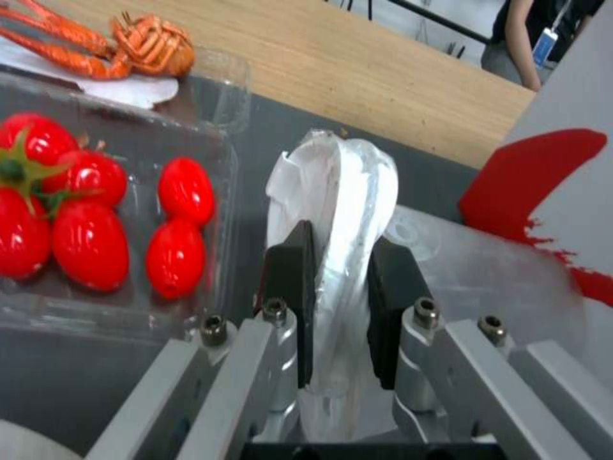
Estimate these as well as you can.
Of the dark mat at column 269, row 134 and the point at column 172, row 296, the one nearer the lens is the point at column 172, row 296.
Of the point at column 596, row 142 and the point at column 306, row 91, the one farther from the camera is the point at column 306, row 91.
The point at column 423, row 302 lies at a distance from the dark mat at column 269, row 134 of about 18 centimeters.
